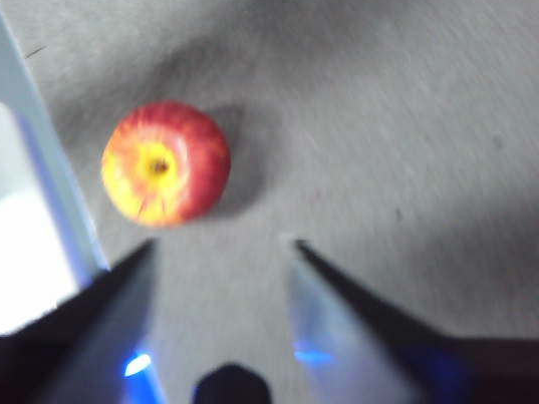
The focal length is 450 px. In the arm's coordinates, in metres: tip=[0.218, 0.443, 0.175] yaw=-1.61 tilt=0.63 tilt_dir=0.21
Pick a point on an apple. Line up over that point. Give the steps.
Apple: pixel (165, 158)
Where the gripper would land: (266, 261)
Error right in the image ≈ -0.052 m
Error up in the image ≈ 0.055 m
Image right, in the arm's axes = (cos(yaw), sin(yaw)) = (cos(-1.61), sin(-1.61)) = (-0.039, -0.999)
Image up, in the arm's axes = (-sin(yaw), cos(yaw)) = (0.999, -0.039)
Move = error right * image right + error up * image up = -0.052 * (-0.039, -0.999) + 0.055 * (0.999, -0.039) = (0.057, 0.050) m
Target = tip + move = (0.218, 0.443) + (0.057, 0.050) = (0.275, 0.493) m
Length of the move = sqrt(0.057^2 + 0.050^2) = 0.076 m
Already lined up (within 0.02 m)? 0.076 >= 0.02, so no
